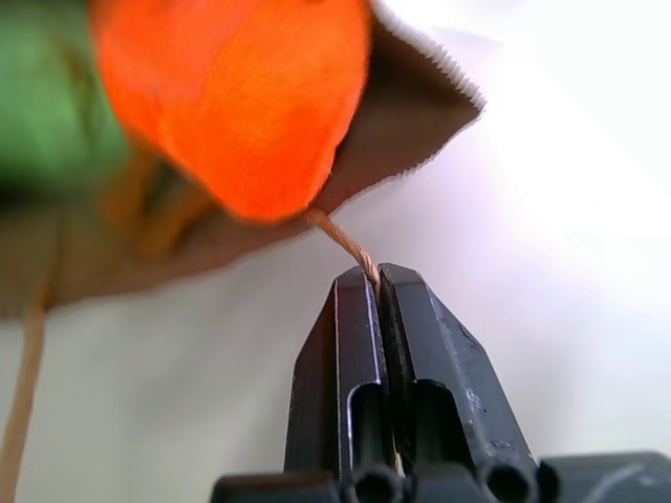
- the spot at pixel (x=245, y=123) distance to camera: 4.0 inches
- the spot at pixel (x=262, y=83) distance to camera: 3.9 inches
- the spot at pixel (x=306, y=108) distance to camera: 4.0 inches
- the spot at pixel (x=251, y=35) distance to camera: 3.9 inches
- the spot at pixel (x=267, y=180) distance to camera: 4.2 inches
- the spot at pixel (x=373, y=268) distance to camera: 3.7 inches
